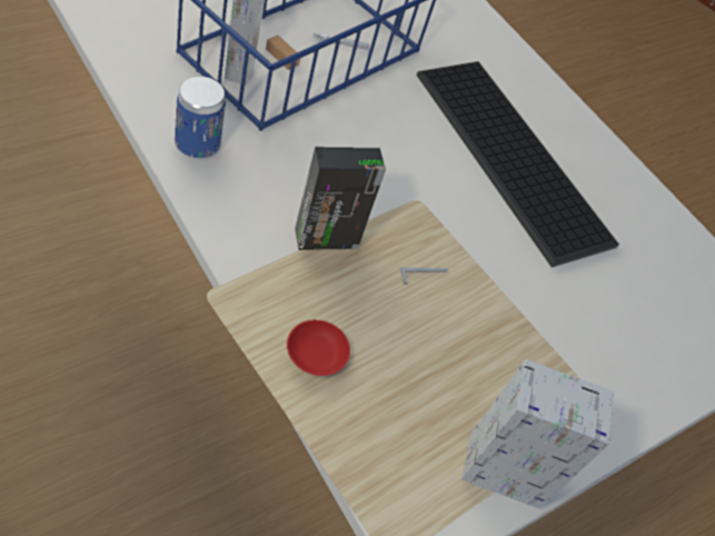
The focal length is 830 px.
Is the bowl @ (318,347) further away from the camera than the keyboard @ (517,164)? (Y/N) N
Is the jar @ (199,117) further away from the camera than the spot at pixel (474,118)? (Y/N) N
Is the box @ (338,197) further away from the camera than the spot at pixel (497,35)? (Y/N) N
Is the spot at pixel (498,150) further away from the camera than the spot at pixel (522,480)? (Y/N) Y
